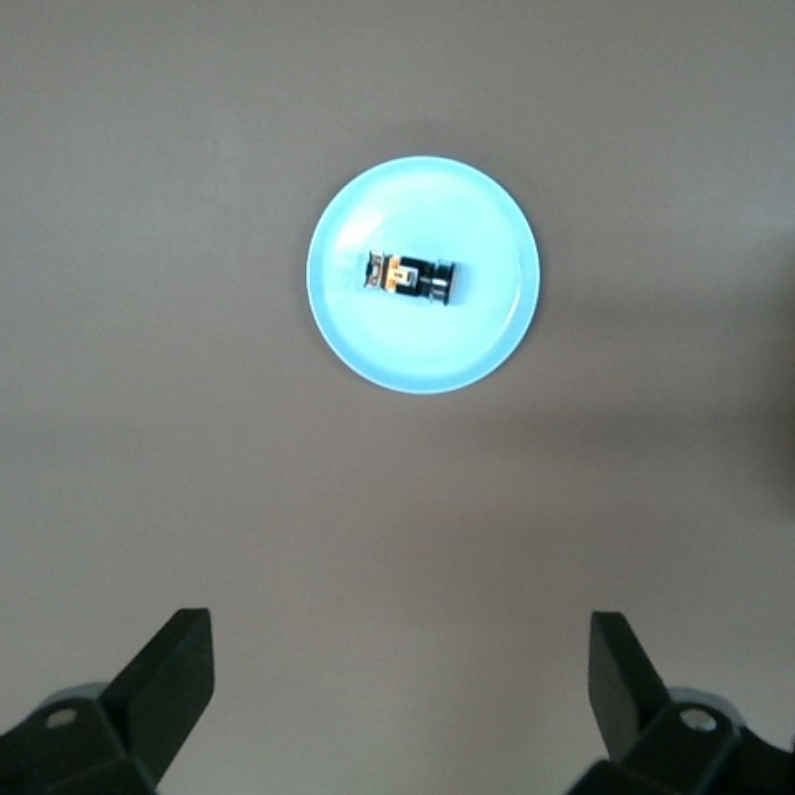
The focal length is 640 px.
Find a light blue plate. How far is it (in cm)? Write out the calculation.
Position in the image: (426, 207)
Edges: (423, 158), (423, 393)
Span in the image = 393 - 158 = 235 px
True span: about 18.6 cm
Distance from the camera = focal length * true span / span in the image = 640 * 18.6 / 235 = 50.7 cm
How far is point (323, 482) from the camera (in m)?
0.57
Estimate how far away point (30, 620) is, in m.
0.60
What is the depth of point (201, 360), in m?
0.55
